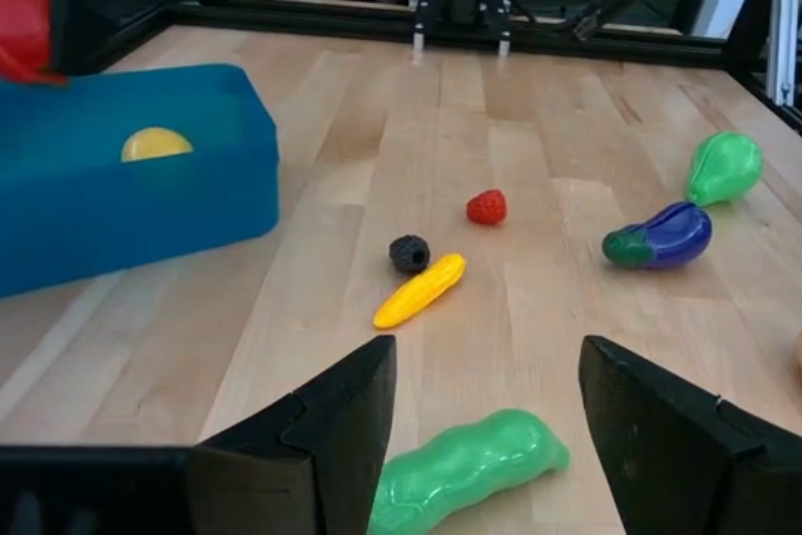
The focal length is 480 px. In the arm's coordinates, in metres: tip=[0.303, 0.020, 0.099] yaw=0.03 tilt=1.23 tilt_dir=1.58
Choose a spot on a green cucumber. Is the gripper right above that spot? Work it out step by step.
Green cucumber: at (468, 465)
Where the gripper would land: below the image
Gap right in the image ≈ 0.004 m
Gap up in the image ≈ 0.018 m
Image right, in the arm's axes = (cos(yaw), sin(yaw)) = (cos(0.03), sin(0.03)) = (1.000, 0.030)
Image up, in the arm's axes = (-sin(yaw), cos(yaw)) = (-0.030, 1.000)
Move = gap right × image right + gap up × image up = 0.004 × (1.000, 0.030) + 0.018 × (-0.030, 1.000) = (0.003, 0.018) m
Target = tip + move = (0.303, 0.020) + (0.003, 0.018) = (0.306, 0.038) m
Length of the move = √(0.003² + 0.018²) = 0.018 m
Lined up (within 0.02 m)? 0.018 < 0.02, so yes
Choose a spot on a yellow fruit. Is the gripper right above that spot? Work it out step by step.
Yellow fruit: at (156, 144)
Where the gripper would land: below the image
Gap right in the image ≈ -0.190 m
Gap up in the image ≈ 0.209 m
Image right, in the arm's axes = (cos(yaw), sin(yaw)) = (cos(0.03), sin(0.03)) = (1.000, 0.030)
Image up, in the arm's axes = (-sin(yaw), cos(yaw)) = (-0.030, 1.000)
Move = gap right × image right + gap up × image up = -0.190 × (1.000, 0.030) + 0.209 × (-0.030, 1.000) = (-0.196, 0.203) m
Target = tip + move = (0.303, 0.020) + (-0.196, 0.203) = (0.107, 0.223) m
Length of the move = √((-0.196)² + 0.203²) = 0.282 m
Lined up (within 0.02 m)? 0.282 ≥ 0.02, so no
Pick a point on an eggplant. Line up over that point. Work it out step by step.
Eggplant: at (658, 238)
Where the gripper would land: below the image
Gap right in the image ≈ 0.123 m
Gap up in the image ≈ 0.164 m
Image right, in the arm's axes = (cos(yaw), sin(yaw)) = (cos(0.03), sin(0.03)) = (1.000, 0.030)
Image up, in the arm's axes = (-sin(yaw), cos(yaw)) = (-0.030, 1.000)
Move = gap right × image right + gap up × image up = 0.123 × (1.000, 0.030) + 0.164 × (-0.030, 1.000) = (0.118, 0.168) m
Target = tip + move = (0.303, 0.020) + (0.118, 0.168) = (0.421, 0.188) m
Length of the move = √(0.118² + 0.168²) = 0.205 m
Already lined up (within 0.02 m)? 0.205 ≥ 0.02, so no
